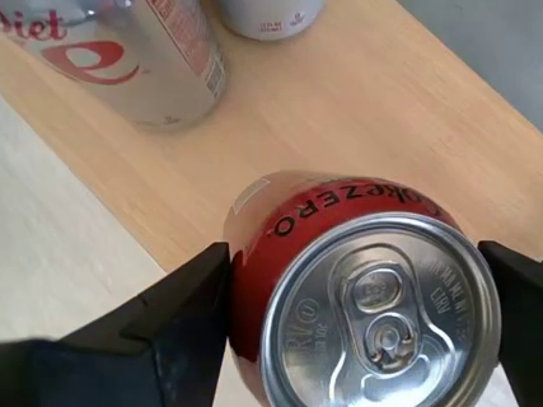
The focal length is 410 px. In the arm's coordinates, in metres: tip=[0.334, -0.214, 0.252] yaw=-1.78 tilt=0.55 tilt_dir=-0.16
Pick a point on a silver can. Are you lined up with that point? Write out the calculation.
Silver can: pixel (131, 34)
Going straight down, the gripper lands at: (357, 269)
Gap right in the image: about -0.071 m
Gap up in the image: about 0.074 m
Image right, in the arm's axes = (cos(yaw), sin(yaw)) = (cos(-1.78), sin(-1.78)) = (-0.208, -0.978)
Image up, in the arm's axes = (-sin(yaw), cos(yaw)) = (0.978, -0.208)
Move = gap right * image right + gap up * image up = -0.071 * (-0.208, -0.978) + 0.074 * (0.978, -0.208) = (0.087, 0.054) m
New position = tip + move = (0.334, -0.214) + (0.087, 0.054) = (0.421, -0.160) m
Distance to move = sqrt(0.087^2 + 0.054^2) = 0.102 m
Lined up (within 0.02 m)? 0.102 >= 0.02, so no
